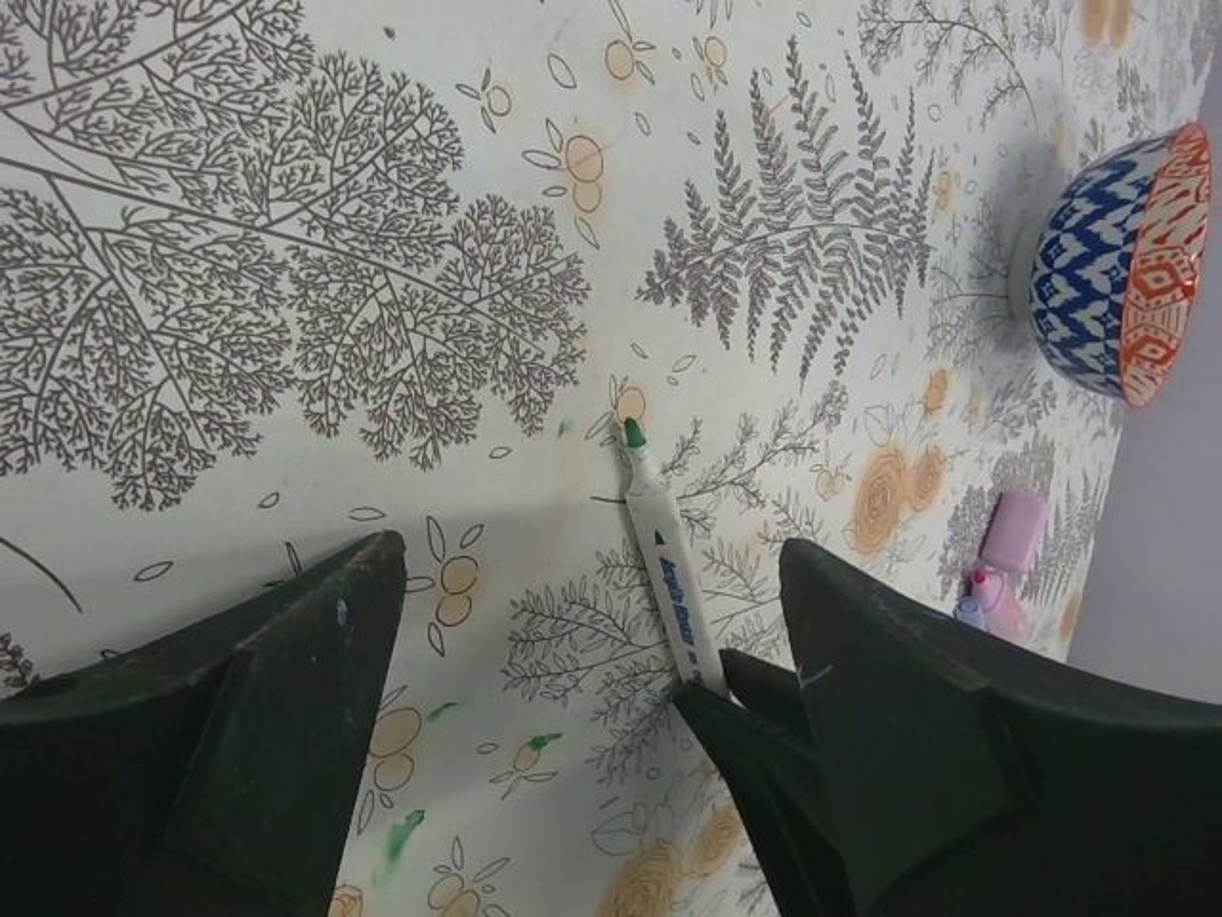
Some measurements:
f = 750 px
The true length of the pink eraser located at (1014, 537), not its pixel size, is 42 mm.
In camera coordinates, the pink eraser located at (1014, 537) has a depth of 382 mm.
